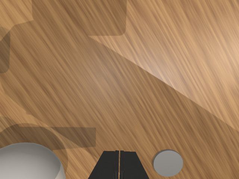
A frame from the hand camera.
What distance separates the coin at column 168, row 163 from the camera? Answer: around 14.5 cm
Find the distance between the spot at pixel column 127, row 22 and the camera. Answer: around 12.7 cm
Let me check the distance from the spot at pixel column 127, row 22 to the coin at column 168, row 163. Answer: around 11.6 cm
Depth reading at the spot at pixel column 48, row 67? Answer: around 13.4 cm
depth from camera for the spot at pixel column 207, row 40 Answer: around 12.8 cm
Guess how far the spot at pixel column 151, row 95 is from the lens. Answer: around 13.7 cm
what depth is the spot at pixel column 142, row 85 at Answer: around 13.5 cm
